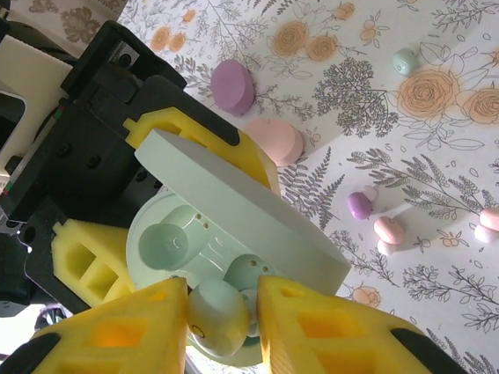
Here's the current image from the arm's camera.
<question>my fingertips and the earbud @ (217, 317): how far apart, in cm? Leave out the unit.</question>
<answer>1.2</answer>
